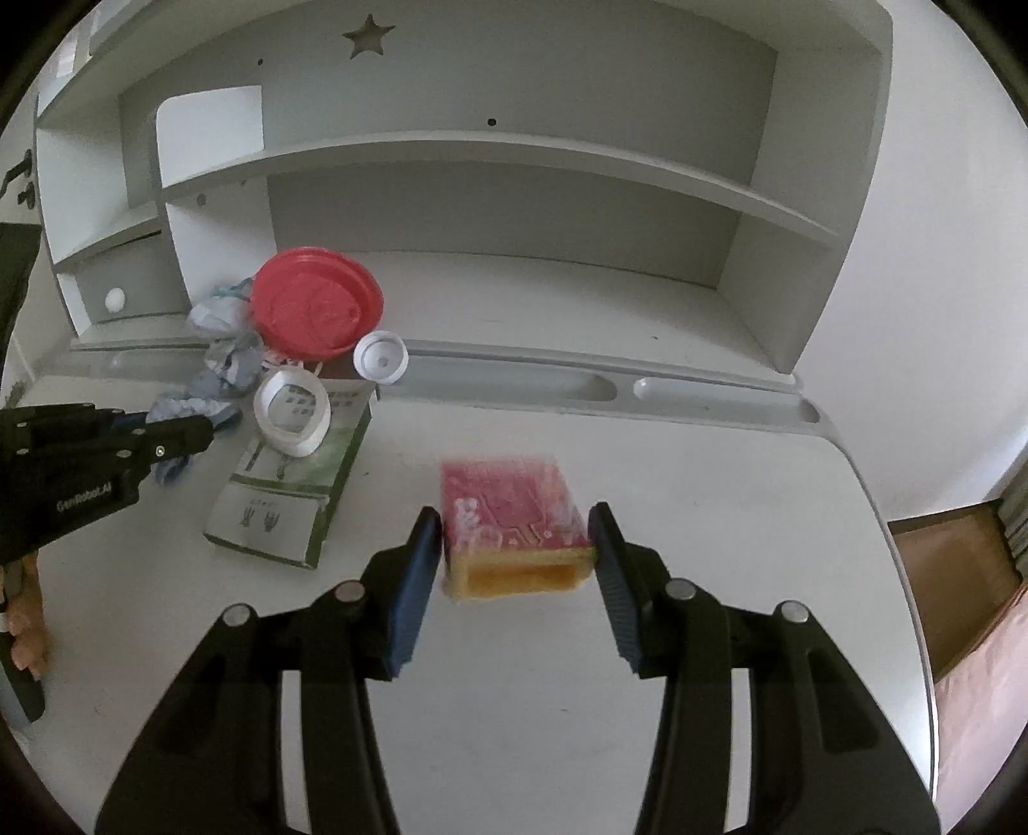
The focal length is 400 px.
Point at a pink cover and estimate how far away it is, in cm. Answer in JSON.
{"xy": [498, 505], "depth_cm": 12.4}
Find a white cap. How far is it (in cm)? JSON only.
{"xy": [380, 354], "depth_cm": 22.8}
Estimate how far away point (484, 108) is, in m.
0.262
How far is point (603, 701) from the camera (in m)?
0.116
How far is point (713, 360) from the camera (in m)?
0.269
